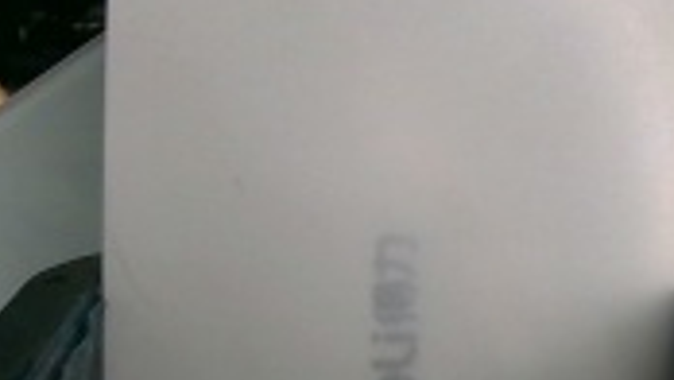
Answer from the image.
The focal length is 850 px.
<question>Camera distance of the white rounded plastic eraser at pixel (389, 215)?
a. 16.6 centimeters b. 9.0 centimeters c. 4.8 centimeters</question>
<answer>b.</answer>
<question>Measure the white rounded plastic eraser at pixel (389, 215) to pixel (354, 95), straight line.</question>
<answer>1.3 centimeters</answer>
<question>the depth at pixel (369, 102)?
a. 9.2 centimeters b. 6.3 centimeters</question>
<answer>a.</answer>
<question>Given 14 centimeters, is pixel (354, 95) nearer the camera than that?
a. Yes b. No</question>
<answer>a.</answer>
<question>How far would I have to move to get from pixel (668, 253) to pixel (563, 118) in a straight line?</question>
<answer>1.8 centimeters</answer>
